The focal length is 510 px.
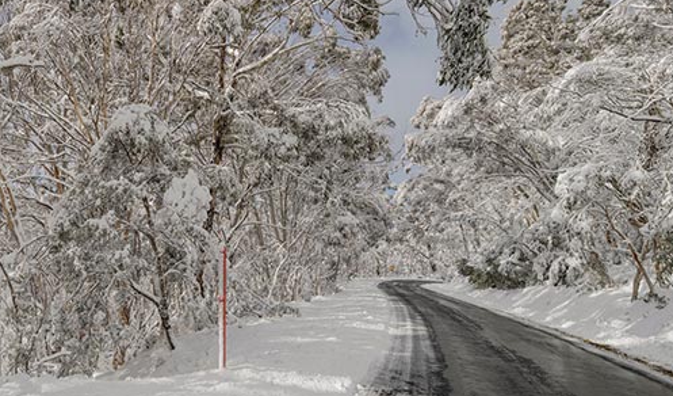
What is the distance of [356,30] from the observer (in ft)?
34.3

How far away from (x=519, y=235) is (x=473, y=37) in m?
19.6

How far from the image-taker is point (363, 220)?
21.5 meters

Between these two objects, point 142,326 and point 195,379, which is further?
point 142,326

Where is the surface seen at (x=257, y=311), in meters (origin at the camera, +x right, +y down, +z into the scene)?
(-1.94, 2.89, 13.12)

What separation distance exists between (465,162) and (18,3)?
14622mm

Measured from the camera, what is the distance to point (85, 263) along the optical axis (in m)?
8.39

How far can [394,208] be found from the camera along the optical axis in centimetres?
2901

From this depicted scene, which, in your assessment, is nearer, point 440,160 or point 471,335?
point 471,335

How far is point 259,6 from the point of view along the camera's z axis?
487 inches

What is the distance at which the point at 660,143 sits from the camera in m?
11.5

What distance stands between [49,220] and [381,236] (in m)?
17.1

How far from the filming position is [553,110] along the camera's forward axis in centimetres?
1313

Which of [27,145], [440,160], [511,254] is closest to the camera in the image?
[27,145]

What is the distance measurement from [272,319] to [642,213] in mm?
9087

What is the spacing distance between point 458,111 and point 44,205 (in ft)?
38.0

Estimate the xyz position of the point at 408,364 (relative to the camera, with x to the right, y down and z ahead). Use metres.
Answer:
(1.11, 2.53, 7.59)

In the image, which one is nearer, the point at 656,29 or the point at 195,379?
the point at 195,379

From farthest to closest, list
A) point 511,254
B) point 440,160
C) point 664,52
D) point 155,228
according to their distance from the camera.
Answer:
point 511,254 → point 440,160 → point 664,52 → point 155,228

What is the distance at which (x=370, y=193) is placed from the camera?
74.1 feet

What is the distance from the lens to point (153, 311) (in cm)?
1311

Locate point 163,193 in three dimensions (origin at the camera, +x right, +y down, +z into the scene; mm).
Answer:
(-2705, -66, 8388)

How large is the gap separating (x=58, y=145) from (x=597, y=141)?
43.7 ft
